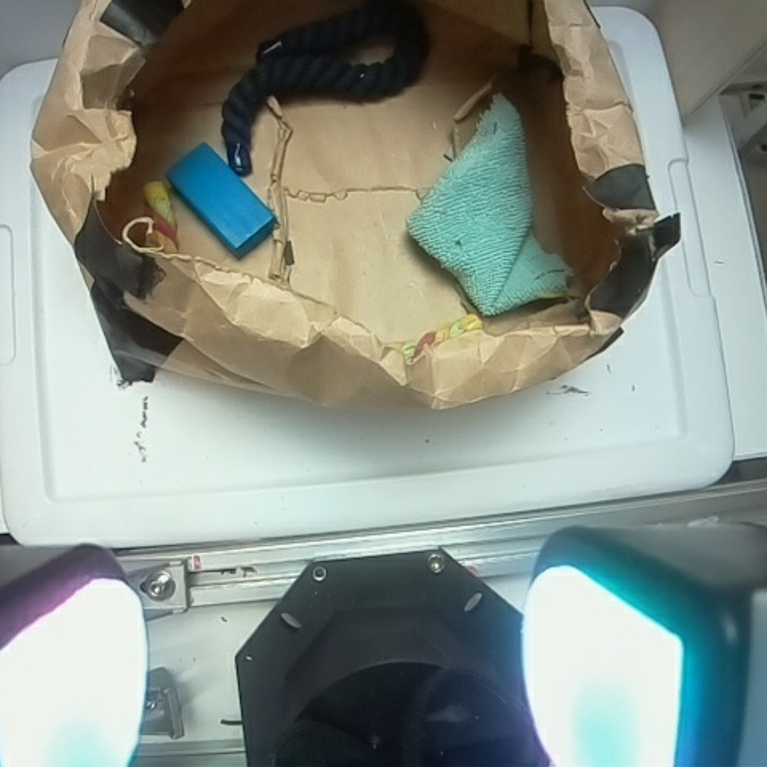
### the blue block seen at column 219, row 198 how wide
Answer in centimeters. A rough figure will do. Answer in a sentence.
The span of the blue block seen at column 219, row 198 from edge to edge is 3 cm.

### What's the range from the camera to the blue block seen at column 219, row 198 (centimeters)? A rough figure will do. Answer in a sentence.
The z-distance from the camera to the blue block seen at column 219, row 198 is 29 cm.

